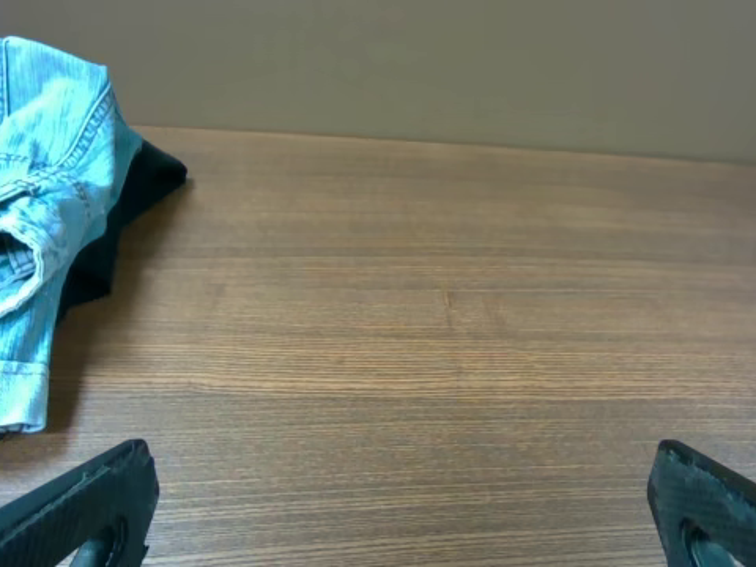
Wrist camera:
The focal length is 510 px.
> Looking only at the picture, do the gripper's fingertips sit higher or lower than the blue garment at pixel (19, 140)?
lower
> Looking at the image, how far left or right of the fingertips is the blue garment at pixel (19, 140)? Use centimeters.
left 25.6
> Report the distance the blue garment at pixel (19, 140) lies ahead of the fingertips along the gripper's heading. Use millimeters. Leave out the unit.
270
